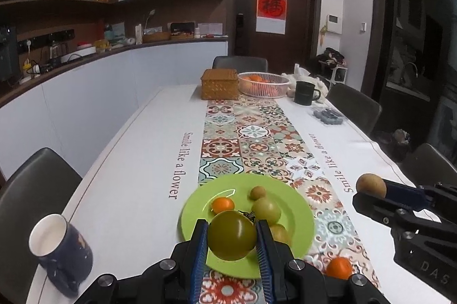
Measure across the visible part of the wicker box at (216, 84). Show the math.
Actual size ≈ 15.0 cm
Edges: (201, 84), (238, 84)
Size in the image = 238 - 201 = 37 px
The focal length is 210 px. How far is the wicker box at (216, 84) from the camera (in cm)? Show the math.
Depth = focal length · actual size / size in the image = 210 · 15.0 / 37 = 85.1 cm
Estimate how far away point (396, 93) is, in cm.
150.6
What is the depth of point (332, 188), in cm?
42.2
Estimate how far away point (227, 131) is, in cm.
61.6
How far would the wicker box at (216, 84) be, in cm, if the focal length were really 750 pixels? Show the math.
Depth = focal length · actual size / size in the image = 750 · 15.0 / 37 = 304.1 cm
